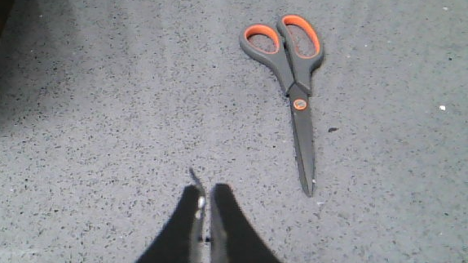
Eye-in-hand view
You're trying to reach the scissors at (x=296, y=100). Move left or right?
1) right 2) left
1) right

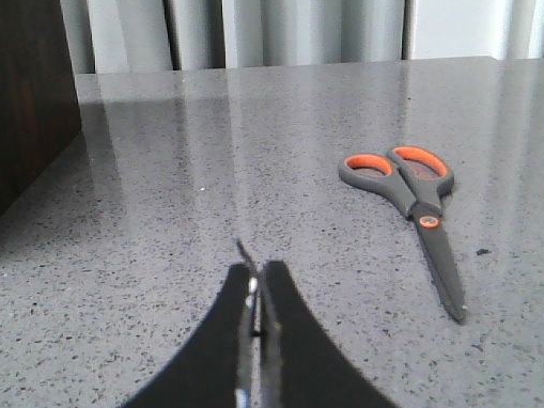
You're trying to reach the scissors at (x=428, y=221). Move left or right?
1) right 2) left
1) right

